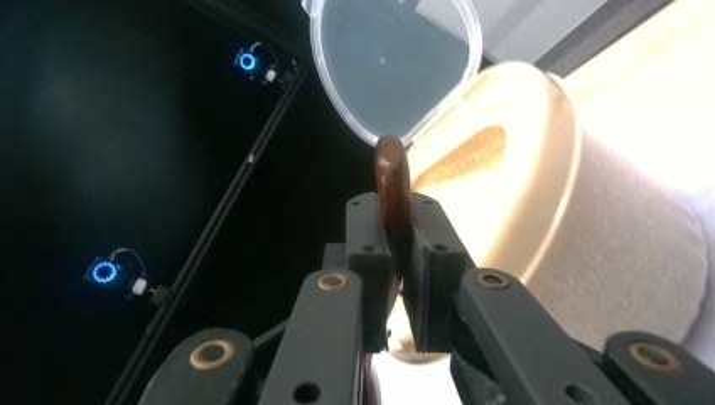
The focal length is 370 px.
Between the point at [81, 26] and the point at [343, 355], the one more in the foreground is the point at [343, 355].
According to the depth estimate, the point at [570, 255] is seventeen centimetres from the camera.
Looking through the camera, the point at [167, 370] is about five centimetres away.
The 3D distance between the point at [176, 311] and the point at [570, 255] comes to one hundred fourteen centimetres.
